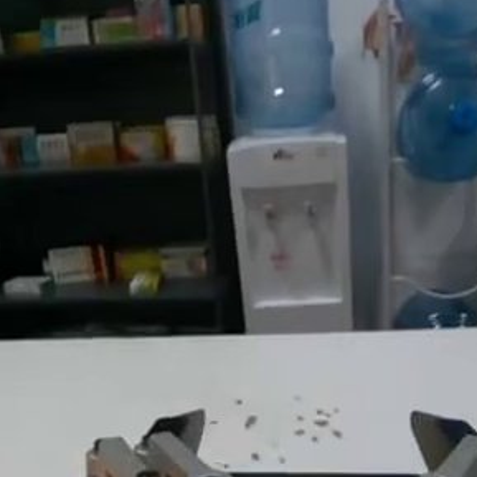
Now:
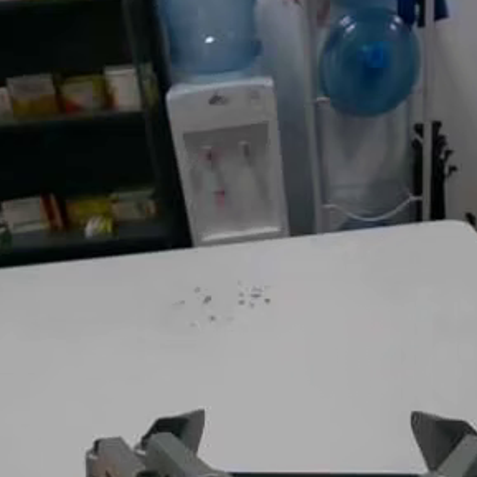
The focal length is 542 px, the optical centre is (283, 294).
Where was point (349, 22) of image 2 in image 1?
[433, 79]
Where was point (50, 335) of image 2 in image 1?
[20, 460]
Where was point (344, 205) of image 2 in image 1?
[414, 277]
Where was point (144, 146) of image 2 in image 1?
[201, 200]
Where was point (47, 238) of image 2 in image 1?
[91, 290]
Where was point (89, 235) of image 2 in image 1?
[134, 291]
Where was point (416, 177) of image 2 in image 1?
out of view
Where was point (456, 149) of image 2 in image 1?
out of view
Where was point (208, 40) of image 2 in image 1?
[278, 92]
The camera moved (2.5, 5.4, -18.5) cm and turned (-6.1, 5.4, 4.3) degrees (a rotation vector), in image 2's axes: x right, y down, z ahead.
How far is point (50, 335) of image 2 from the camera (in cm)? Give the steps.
Same point in image 1: (20, 460)
Lens distortion: small
With the camera's turn undone = (20, 460) rotated by (6.1, -5.4, -4.3) degrees = (-26, 427)
Disparity in y = 427 − 335 = 92 px
Pixels from centre = 427 − 294 = 133 px
Depth = (focal length × move down − pixels from centre × move ahead) ÷ disparity = (542 × 5.4 − 133 × (-18.5)) ÷ 92 = (2926.8 − (-2460.5)) ÷ 92 = 5387.3 ÷ 92 = 58.6 cm
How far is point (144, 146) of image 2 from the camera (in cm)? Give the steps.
Same point in image 1: (201, 200)
Lens distortion: small
With the camera's turn undone = (201, 200) rotated by (6.1, -5.4, -4.3) degrees = (136, 145)
Disparity in x = 136 − 144 = -8 px, too small to triangulate
Depth ≈ 186.4 cm
